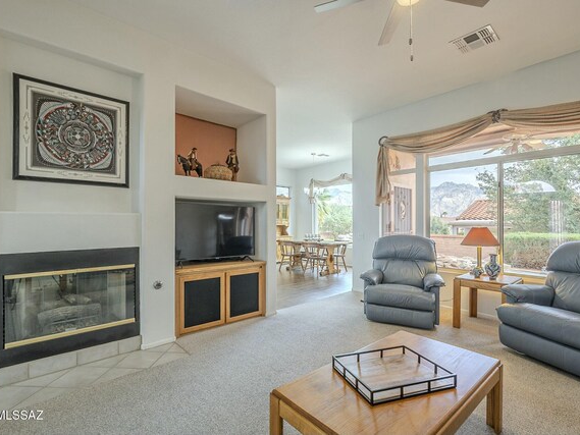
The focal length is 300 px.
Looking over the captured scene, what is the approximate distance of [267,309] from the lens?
395 centimetres

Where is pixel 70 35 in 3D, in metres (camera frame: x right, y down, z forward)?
(-1.92, -1.60, 2.52)

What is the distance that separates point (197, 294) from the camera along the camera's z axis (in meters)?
3.37

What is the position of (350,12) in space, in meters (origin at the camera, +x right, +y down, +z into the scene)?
(0.53, -1.83, 2.66)

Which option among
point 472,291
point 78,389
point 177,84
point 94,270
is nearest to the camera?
point 78,389

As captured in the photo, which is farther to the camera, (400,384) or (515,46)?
(515,46)

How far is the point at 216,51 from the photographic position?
10.8ft

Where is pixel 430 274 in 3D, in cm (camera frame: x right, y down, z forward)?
(178, 72, 382)

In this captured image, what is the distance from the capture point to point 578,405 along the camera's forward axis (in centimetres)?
207

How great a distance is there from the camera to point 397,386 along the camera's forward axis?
4.76ft

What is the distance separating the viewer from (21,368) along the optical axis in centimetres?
229

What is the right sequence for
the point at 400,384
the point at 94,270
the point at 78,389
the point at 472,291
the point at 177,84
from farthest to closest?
the point at 472,291 → the point at 177,84 → the point at 94,270 → the point at 78,389 → the point at 400,384

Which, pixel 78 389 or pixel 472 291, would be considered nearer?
pixel 78 389

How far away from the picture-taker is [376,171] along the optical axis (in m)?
5.18

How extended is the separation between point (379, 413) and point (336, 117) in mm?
4893

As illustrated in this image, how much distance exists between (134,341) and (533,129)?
5126 mm

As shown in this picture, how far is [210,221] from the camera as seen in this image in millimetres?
3644

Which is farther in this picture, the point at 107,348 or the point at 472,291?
the point at 472,291

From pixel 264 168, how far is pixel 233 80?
1.14m

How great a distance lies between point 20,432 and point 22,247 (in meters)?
1.34

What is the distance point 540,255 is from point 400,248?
162cm

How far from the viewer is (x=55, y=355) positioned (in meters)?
2.44

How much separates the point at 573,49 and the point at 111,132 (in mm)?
4989
